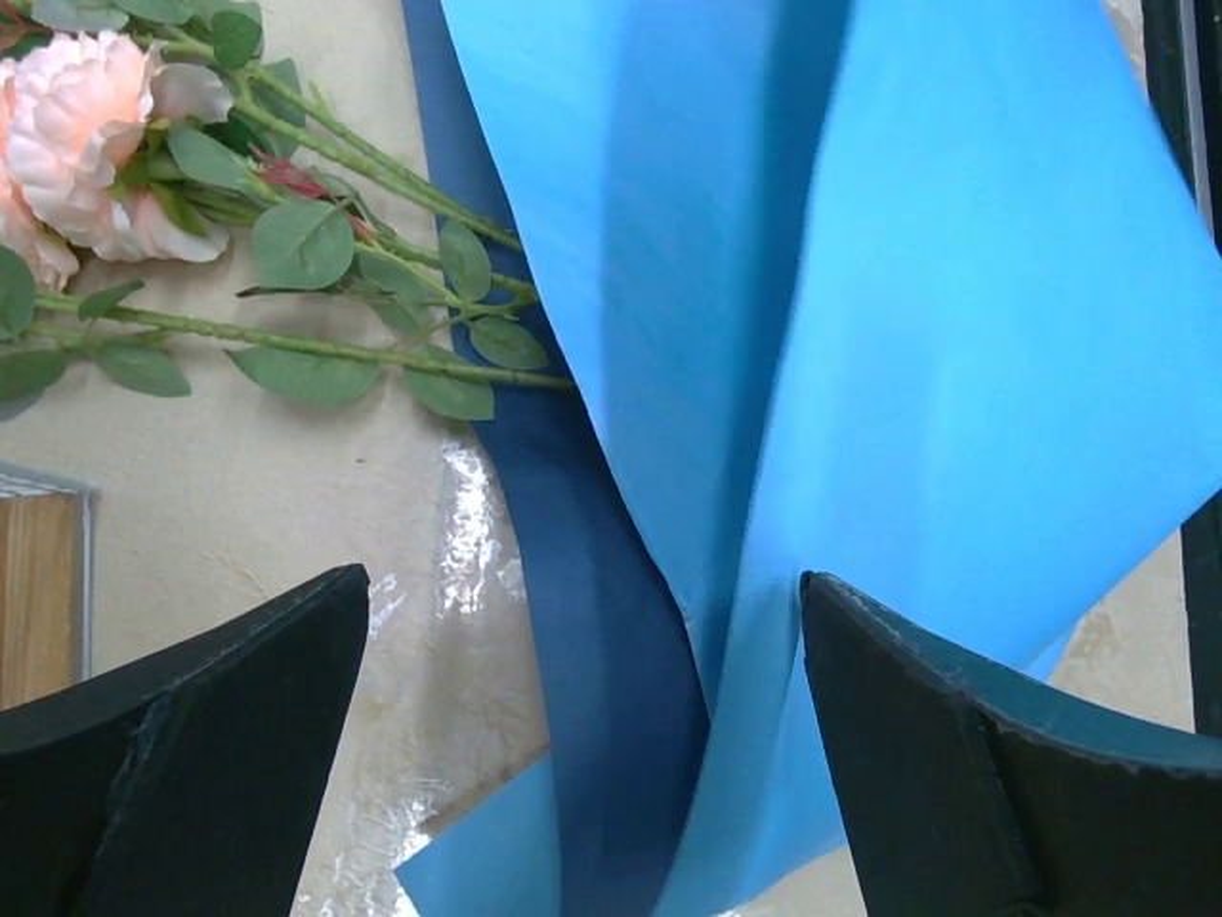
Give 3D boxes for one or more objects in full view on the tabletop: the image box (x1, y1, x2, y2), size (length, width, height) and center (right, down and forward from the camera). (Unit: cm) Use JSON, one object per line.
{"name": "pink artificial flower", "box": [6, 31, 233, 262], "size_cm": [6.8, 5.2, 6.4], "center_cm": [-17.2, -10.9, 27.1]}

